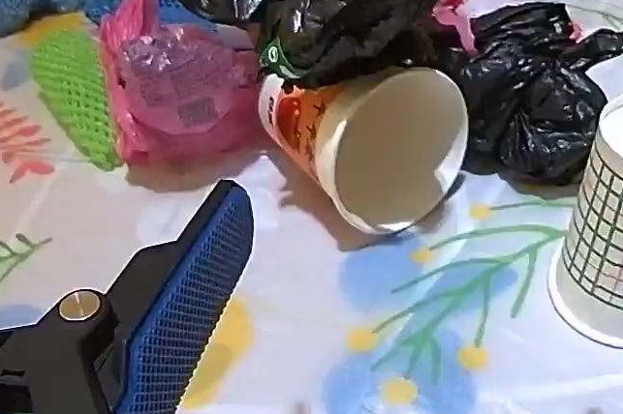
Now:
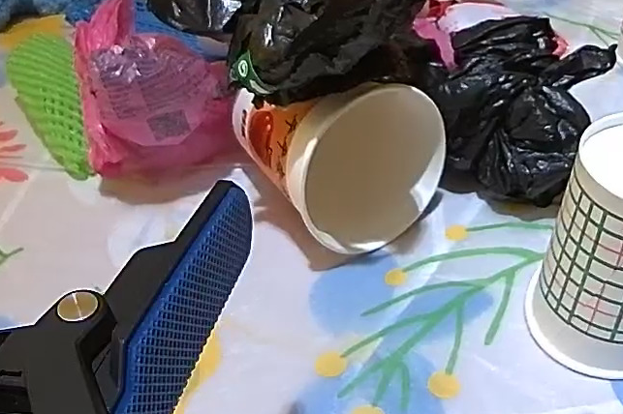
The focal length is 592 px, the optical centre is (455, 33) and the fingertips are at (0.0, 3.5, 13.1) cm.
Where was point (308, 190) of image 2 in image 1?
[337, 171]
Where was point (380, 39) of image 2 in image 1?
[407, 22]
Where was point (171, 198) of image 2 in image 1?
[197, 186]
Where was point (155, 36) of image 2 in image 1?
[182, 26]
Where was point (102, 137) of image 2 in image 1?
[131, 126]
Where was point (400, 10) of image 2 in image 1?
out of view
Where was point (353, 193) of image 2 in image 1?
[379, 175]
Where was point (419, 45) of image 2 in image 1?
[440, 31]
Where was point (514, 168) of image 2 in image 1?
[535, 148]
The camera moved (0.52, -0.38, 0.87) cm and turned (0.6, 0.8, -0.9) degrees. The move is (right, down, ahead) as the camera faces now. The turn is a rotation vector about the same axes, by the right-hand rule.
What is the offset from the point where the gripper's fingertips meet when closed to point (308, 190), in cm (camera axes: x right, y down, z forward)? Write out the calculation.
Same point in image 1: (337, 171)
Lens distortion: too large to triangulate
Depth by eye ~ 20.1 cm
Right of the camera ~ -5.2 cm
Down from the camera ~ 5.6 cm
From the fingertips = (right, down, depth) - fingertips = (-5.2, 5.6, 20.1) - (0.0, 3.5, 13.1) = (-5.2, 2.1, 7.0) cm
Between the fingers? no
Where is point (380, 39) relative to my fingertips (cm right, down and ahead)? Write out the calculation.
Same point in image 1: (407, 22)
Lens distortion: small
Corrected for the turn = (407, 22) rotated by (-0.6, -0.8, 0.9) degrees = (399, 27)
Disparity in x = 399 - 380 = 19 px
Pixels from centre = 399 - 455 = -56 px
Depth = (focal length * move right - pixels from centre * move ahead) / disparity = (592 * 0.52 - (-56) * 0.87) / 19 = (307.84 - (-48.72)) / 19 = 356.56 / 19 = 18.8 cm
Right of the camera = (x - centre x) * depth / focal length = (380 - 455) * 18.8 / 592 = -2.4 cm
Down from the camera = (y - centre y) * depth / focal length = (39 - 33) * 18.8 / 592 = 0.2 cm
From the fingertips = (right, down, depth) - fingertips = (-2.4, 0.2, 18.8) - (0.0, 3.5, 13.1) = (-2.4, -3.3, 5.7) cm
Between the fingers? no
